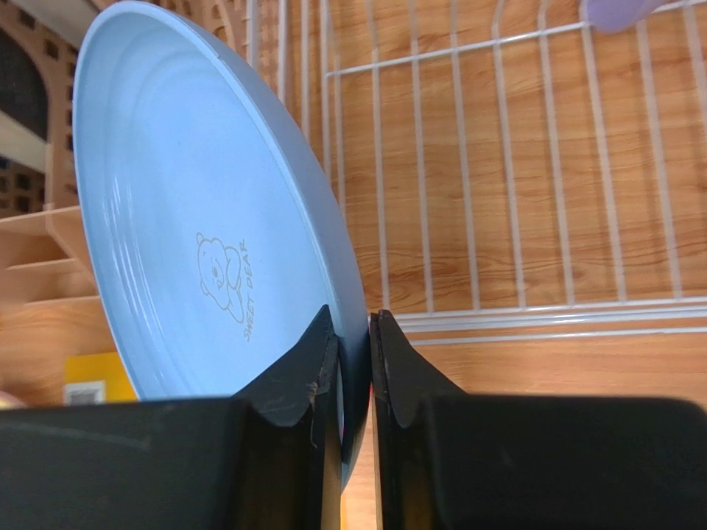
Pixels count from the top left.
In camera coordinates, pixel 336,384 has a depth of 0.108 m.
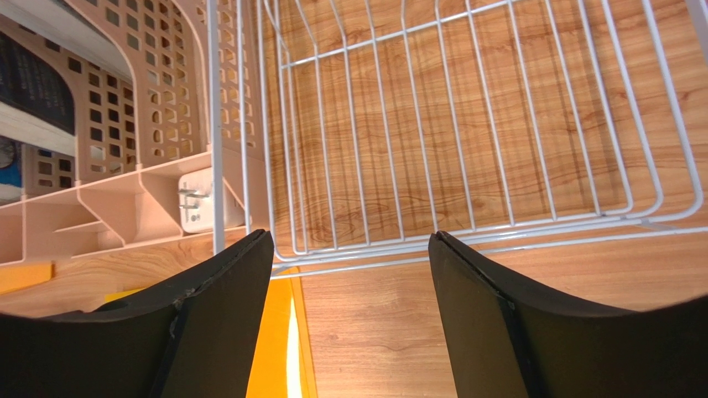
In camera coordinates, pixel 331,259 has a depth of 0.343 m.
